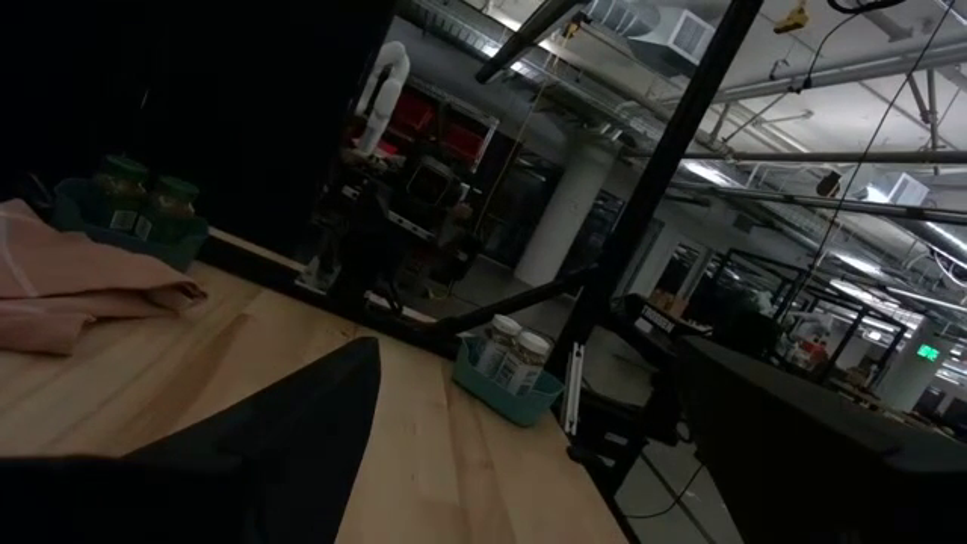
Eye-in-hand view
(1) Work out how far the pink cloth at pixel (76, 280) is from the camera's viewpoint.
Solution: 45.1 centimeters.
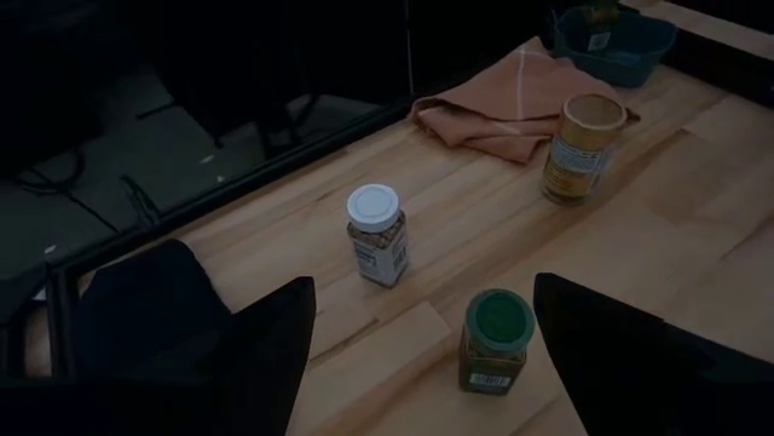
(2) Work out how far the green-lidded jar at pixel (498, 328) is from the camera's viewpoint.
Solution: 25.7 centimeters.
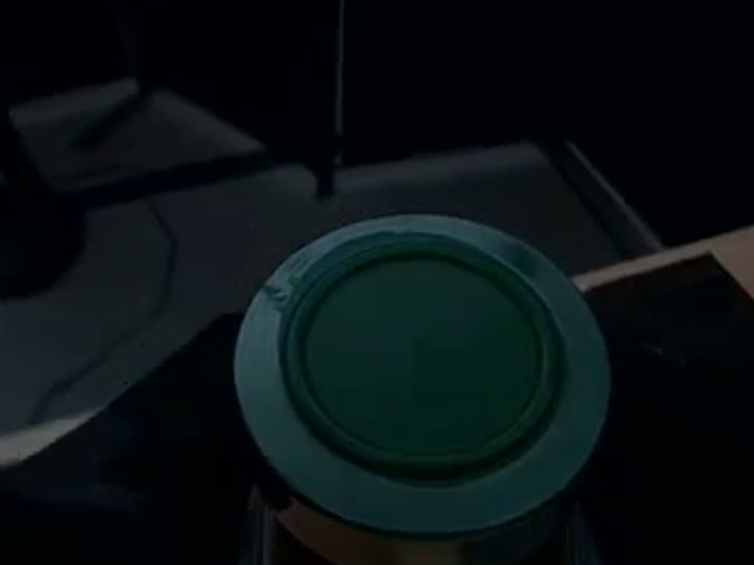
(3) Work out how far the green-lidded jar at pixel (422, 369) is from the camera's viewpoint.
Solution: 8.0 centimeters.
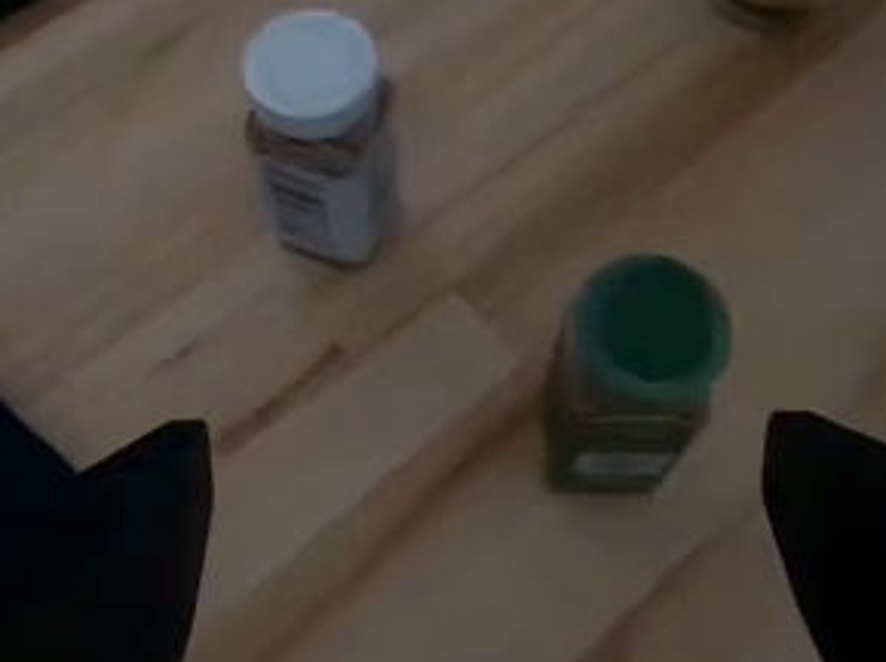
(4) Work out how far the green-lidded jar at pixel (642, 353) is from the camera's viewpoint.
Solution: 27.8 centimeters.
